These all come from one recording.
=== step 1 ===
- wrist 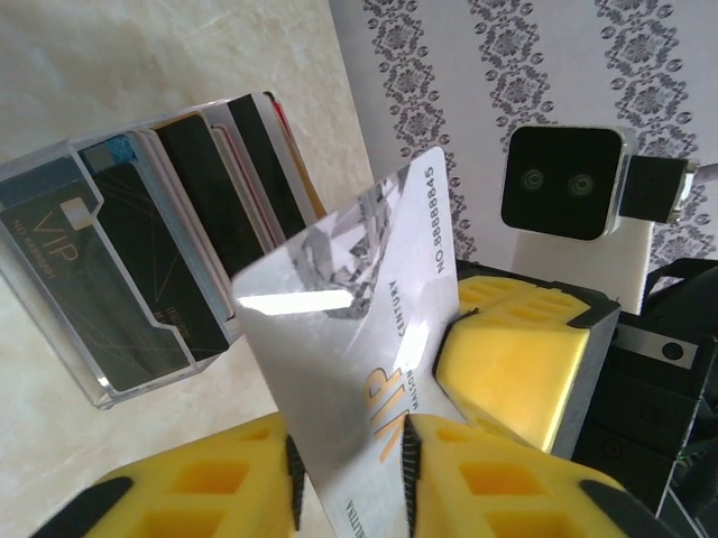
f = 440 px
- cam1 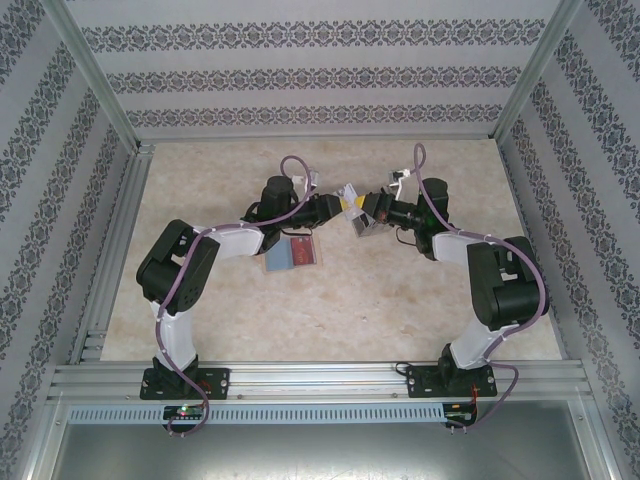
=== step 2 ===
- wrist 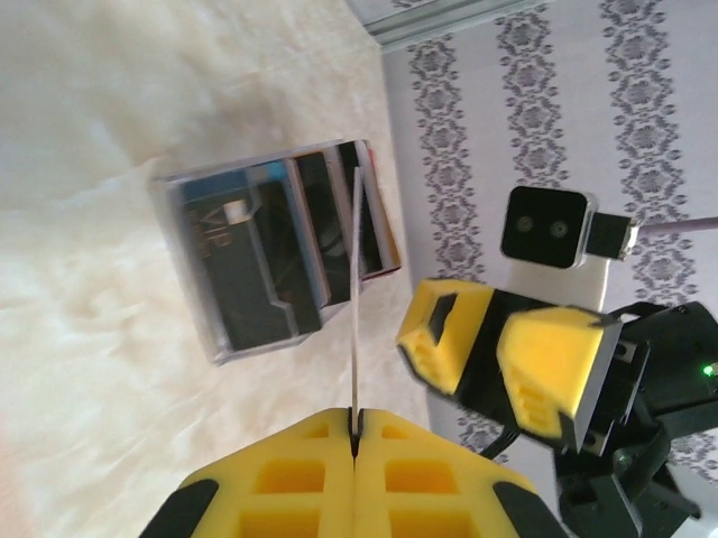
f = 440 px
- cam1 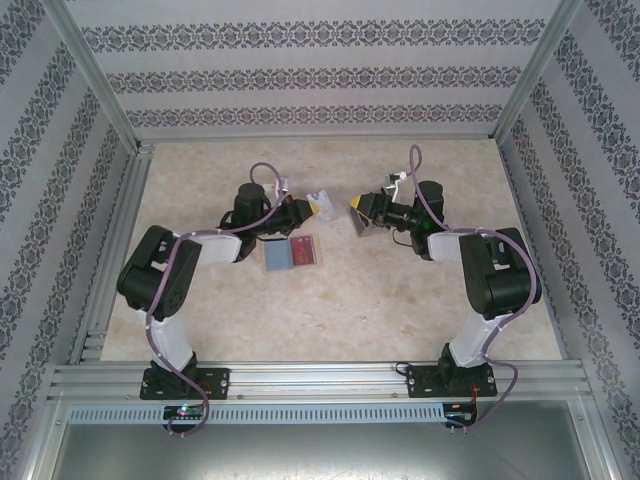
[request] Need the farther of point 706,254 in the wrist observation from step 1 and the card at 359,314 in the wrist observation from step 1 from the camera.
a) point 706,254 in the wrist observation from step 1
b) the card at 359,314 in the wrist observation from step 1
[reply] a)
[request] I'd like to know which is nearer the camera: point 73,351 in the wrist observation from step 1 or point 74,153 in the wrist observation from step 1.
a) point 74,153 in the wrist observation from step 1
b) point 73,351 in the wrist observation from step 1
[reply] a)
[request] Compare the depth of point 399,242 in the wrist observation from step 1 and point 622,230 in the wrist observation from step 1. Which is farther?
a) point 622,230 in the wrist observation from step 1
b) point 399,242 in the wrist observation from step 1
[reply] a)
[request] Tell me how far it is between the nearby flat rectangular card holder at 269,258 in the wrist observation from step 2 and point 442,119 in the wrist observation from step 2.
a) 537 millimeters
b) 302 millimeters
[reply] a)
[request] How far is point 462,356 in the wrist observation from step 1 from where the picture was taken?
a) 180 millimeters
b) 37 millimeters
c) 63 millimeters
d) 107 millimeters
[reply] d)
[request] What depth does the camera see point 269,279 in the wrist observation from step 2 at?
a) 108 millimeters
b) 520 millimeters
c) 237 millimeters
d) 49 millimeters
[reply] c)
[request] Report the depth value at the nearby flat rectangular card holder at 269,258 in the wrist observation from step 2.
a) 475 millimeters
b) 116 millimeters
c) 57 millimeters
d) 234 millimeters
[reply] d)
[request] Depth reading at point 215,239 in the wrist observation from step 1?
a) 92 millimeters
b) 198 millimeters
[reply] b)
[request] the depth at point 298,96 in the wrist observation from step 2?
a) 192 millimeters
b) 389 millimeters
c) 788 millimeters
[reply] b)
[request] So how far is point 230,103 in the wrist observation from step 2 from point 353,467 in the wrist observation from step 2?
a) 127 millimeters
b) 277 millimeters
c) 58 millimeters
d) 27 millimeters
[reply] b)
